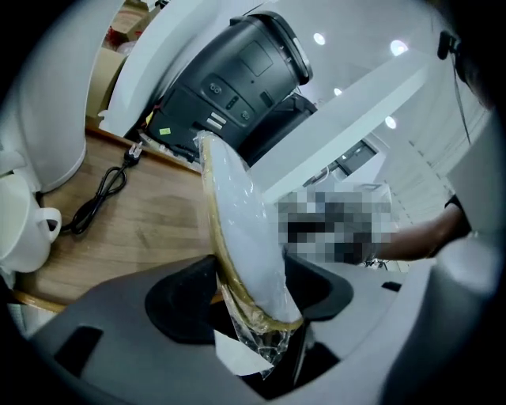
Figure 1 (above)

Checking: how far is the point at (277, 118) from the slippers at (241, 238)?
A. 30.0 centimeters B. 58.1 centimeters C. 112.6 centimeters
C
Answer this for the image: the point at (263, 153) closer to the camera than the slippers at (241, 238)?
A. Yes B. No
B
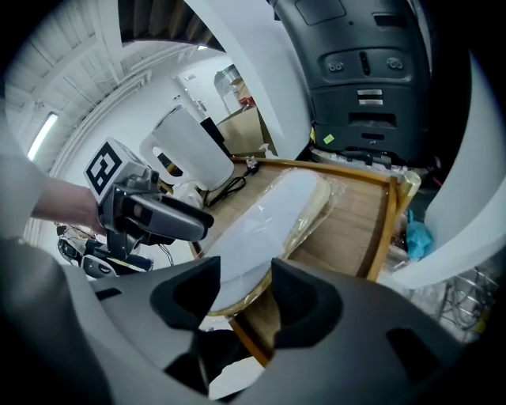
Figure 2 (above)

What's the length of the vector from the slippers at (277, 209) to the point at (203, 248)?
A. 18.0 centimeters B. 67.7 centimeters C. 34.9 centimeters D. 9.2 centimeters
A
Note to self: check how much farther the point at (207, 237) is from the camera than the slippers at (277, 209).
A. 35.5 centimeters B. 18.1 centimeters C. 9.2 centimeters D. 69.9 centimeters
C
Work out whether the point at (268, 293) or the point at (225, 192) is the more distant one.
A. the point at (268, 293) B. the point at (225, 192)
B
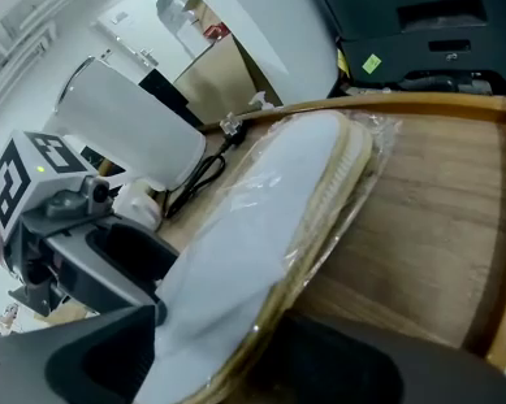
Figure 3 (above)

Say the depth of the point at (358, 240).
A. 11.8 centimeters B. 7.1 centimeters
A
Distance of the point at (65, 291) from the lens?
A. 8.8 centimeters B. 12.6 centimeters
A
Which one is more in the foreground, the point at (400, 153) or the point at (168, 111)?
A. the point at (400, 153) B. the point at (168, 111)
A
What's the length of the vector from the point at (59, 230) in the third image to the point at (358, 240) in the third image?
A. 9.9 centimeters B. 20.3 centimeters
B
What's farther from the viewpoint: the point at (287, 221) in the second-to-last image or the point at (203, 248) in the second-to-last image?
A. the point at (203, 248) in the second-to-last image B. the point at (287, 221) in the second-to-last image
A
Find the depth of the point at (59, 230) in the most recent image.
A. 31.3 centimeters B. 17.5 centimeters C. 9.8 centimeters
C
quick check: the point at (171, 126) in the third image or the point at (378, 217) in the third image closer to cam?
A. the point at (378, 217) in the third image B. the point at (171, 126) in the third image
A
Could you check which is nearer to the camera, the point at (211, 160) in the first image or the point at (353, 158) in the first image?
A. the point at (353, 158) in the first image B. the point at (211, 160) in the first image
B
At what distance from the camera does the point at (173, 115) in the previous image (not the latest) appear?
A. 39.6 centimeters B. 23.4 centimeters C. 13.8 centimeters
B
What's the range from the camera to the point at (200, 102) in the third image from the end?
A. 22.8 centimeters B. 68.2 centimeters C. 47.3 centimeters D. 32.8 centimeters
C
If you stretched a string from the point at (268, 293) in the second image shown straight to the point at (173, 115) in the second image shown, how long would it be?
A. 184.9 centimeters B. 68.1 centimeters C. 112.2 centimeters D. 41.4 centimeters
D
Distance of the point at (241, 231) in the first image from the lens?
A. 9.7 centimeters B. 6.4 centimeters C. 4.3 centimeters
A
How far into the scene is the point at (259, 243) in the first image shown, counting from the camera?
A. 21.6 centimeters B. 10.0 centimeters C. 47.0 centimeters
B
